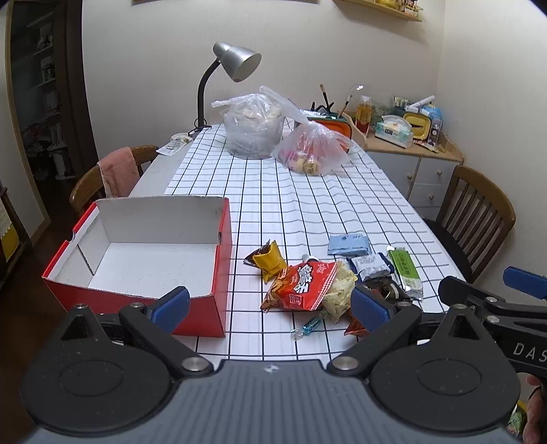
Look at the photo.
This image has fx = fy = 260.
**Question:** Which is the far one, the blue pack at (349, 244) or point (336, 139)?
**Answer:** point (336, 139)

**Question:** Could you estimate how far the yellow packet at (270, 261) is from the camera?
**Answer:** ~423mm

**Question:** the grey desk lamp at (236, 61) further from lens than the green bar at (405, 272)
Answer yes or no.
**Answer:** yes

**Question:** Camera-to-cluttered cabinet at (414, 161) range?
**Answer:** ~976mm

